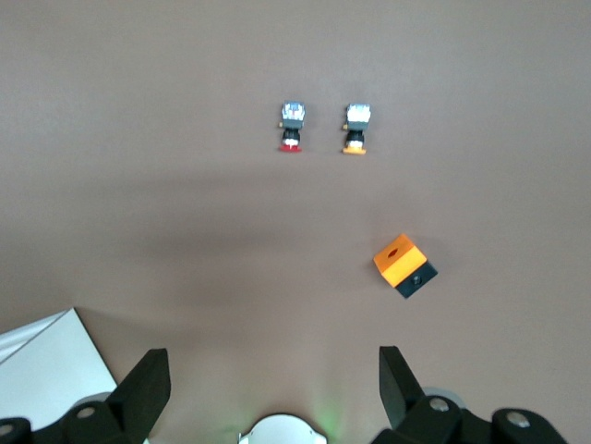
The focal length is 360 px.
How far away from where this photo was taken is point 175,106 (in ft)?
1.955

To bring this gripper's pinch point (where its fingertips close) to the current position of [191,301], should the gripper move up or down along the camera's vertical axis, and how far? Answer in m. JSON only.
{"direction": "down", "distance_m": 0.090}

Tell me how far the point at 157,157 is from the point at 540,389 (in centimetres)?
88.1

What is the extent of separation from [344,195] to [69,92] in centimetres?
49.6

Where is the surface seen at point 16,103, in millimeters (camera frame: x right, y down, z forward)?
(-475, -203, 598)

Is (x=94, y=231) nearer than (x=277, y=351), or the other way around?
(x=94, y=231)

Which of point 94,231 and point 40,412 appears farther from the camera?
point 94,231

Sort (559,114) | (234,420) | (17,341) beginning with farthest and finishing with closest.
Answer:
(234,420) → (17,341) → (559,114)

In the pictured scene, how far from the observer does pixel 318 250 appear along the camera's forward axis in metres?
0.658

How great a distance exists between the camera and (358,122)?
0.571 meters

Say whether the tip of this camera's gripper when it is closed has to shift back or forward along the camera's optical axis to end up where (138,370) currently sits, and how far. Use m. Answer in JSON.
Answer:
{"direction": "back", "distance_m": 0.035}

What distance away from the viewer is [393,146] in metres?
0.607

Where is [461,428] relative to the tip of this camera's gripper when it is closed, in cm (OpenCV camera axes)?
(5.6, -0.3, -6.6)

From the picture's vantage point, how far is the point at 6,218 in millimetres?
651

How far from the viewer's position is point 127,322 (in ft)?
2.306

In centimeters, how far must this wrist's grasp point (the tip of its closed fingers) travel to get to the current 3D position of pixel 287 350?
58.4

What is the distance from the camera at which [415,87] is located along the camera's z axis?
581 millimetres

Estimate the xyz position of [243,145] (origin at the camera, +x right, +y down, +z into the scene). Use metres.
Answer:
(-0.093, -0.133, 0.611)

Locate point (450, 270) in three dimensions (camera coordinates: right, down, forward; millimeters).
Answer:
(285, 88, 665)

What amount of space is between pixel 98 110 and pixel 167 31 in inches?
6.93

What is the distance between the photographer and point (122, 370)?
0.733 metres

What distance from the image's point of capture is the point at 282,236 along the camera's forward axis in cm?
65.2

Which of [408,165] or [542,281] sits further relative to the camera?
[542,281]

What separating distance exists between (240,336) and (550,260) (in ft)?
1.985

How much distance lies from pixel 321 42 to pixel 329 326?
507mm

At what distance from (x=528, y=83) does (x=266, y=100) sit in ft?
1.408

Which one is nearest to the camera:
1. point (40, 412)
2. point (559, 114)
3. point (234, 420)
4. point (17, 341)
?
point (40, 412)
